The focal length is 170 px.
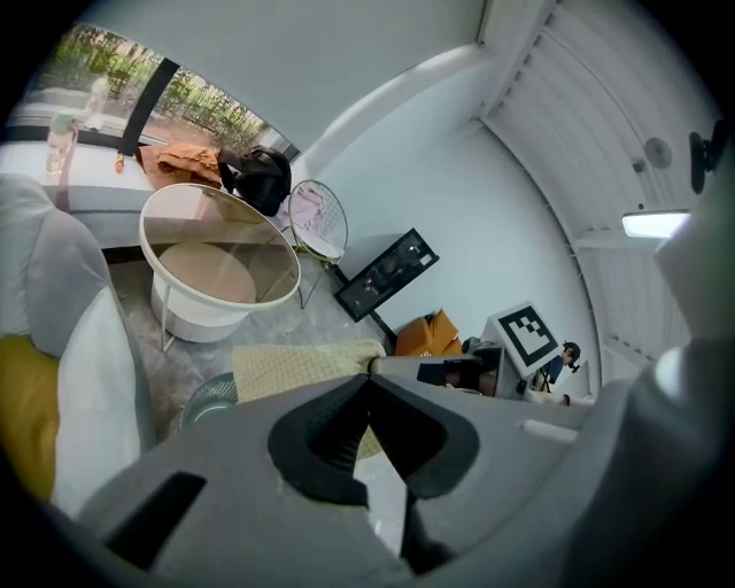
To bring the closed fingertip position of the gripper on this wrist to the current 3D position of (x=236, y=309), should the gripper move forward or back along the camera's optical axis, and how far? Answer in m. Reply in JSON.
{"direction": "forward", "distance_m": 0.281}

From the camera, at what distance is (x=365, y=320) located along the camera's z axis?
1.998 m

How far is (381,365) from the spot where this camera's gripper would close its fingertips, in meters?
0.060

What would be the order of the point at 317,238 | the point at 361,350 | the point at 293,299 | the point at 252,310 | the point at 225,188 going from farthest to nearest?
the point at 293,299 → the point at 317,238 → the point at 225,188 → the point at 252,310 → the point at 361,350

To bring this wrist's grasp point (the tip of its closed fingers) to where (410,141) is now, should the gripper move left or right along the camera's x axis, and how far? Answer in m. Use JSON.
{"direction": "right", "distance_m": 0.386}

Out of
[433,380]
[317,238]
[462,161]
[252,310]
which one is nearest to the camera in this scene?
[433,380]

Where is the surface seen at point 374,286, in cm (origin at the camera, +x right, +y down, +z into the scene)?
(6.9, -2.2, 172.9)

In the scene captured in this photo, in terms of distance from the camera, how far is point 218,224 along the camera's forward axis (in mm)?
678

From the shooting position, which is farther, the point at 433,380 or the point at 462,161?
the point at 462,161

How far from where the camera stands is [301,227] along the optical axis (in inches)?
38.74

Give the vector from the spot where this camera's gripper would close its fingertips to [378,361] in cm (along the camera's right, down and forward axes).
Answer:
(0.2, 2.0, 5.8)

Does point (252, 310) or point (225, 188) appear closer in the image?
point (252, 310)

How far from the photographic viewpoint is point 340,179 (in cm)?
118.2

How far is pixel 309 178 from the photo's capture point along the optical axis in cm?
100.0

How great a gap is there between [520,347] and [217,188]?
103.9 centimetres

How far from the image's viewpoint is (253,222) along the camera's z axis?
76.5cm

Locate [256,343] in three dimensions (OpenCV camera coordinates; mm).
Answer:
(-573, 285, 783)

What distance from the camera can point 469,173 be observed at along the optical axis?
167.9 centimetres

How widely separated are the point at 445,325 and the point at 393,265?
887mm

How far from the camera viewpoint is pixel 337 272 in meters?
2.160

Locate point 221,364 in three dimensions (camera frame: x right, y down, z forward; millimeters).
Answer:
(-622, 323, 571)

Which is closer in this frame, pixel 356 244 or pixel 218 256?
pixel 218 256

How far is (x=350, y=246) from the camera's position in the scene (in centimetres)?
207.4

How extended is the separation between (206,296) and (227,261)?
0.535 metres

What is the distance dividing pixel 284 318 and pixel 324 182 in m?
0.972

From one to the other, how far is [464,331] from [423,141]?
2253mm

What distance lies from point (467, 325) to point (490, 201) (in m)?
1.565
